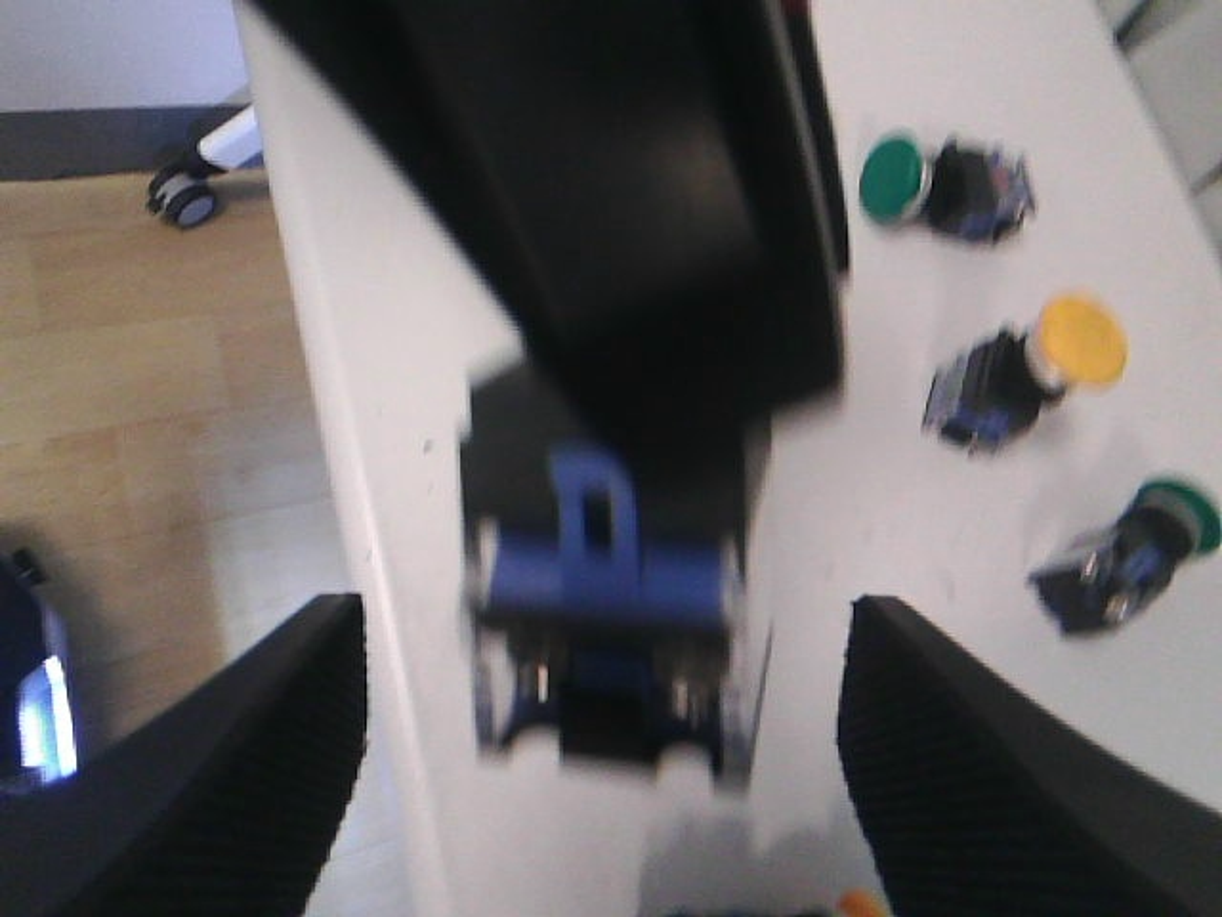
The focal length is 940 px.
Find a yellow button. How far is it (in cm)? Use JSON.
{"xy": [1079, 335], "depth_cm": 37.2}
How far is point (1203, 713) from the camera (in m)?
0.39
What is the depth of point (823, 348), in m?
0.08
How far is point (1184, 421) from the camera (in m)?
0.44
